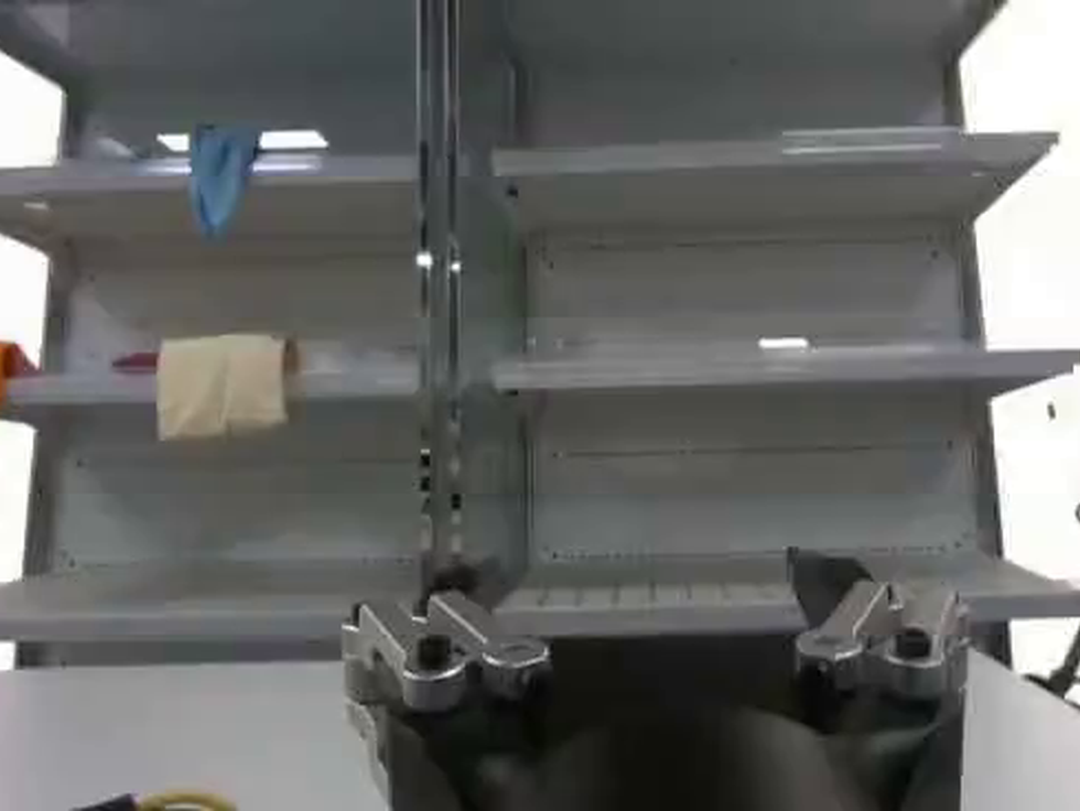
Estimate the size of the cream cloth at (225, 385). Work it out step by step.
Physical span ≈ 19.2 cm
Opposite edges: (158, 390), (283, 382)
Span in pixels = √((283 - 158)² + (390 - 382)²) = 125 px
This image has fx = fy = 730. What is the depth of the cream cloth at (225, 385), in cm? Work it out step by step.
Depth = focal length · physical span / span in pixels = 730 · 19.2 / 125 = 112.1 cm
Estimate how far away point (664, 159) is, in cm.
113.9
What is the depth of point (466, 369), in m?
1.026
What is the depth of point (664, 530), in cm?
146.0
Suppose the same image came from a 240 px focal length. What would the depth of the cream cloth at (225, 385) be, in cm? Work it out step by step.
Depth = focal length · physical span / span in pixels = 240 · 19.2 / 125 = 36.9 cm
